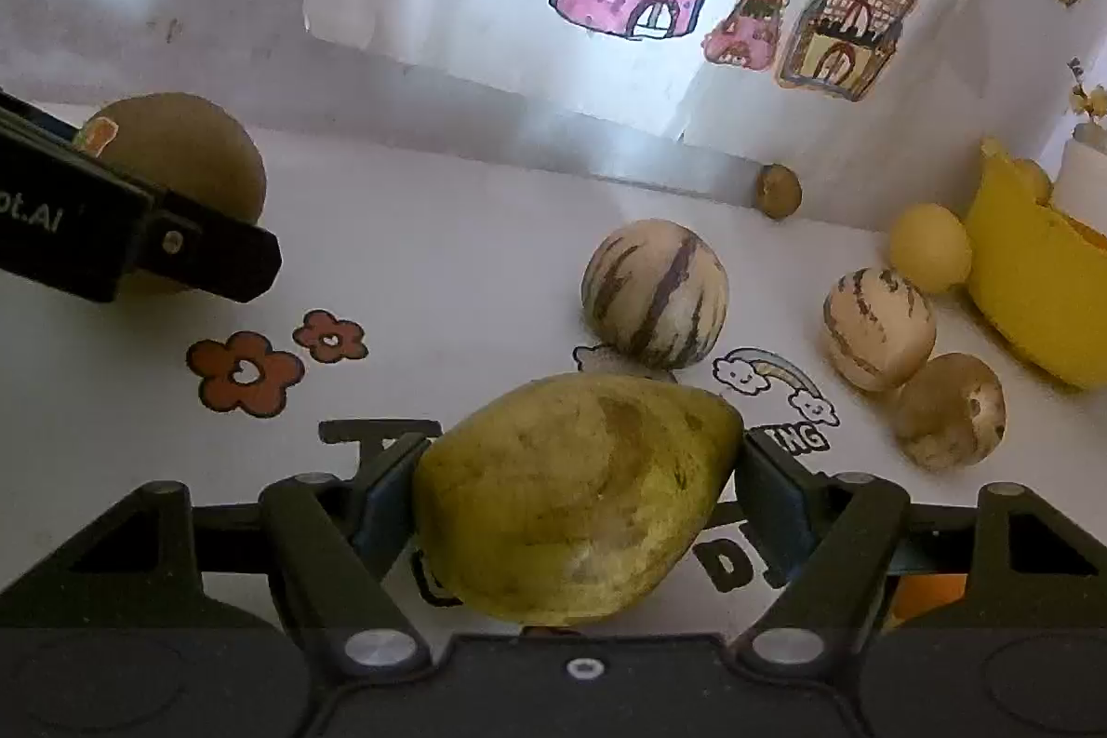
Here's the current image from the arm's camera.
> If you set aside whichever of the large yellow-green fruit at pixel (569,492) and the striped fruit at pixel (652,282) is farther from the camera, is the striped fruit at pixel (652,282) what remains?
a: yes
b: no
b
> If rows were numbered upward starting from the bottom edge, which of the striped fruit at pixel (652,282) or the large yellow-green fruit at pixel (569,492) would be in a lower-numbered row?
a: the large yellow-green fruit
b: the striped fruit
a
